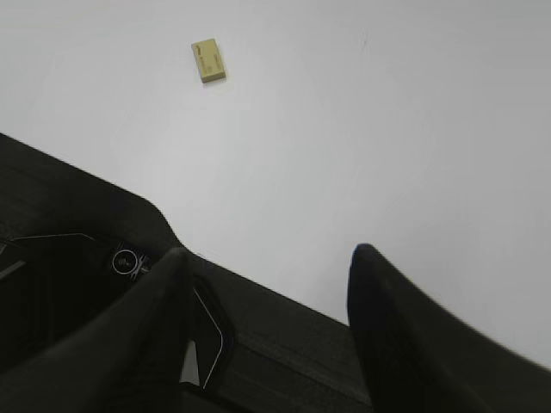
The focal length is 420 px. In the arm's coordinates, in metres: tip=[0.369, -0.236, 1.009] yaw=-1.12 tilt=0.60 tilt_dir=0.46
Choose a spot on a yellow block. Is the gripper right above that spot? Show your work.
Yellow block: pixel (207, 60)
Spot straight below the gripper: (269, 269)
Error right in the picture ≈ -0.053 m
Error up in the picture ≈ 0.176 m
Picture right, in the arm's axes = (cos(yaw), sin(yaw)) = (cos(-1.12), sin(-1.12)) = (0.436, -0.900)
Picture up, in the arm's axes = (-sin(yaw), cos(yaw)) = (0.900, 0.436)
Move = error right × picture right + error up × picture up = -0.053 × (0.436, -0.900) + 0.176 × (0.900, 0.436) = (0.135, 0.124) m
Target = tip + move = (0.369, -0.236) + (0.135, 0.124) = (0.504, -0.112) m
Distance to move = √(0.135² + 0.124²) = 0.183 m
Lined up (within 0.02 m)? 0.183 ≥ 0.02, so no
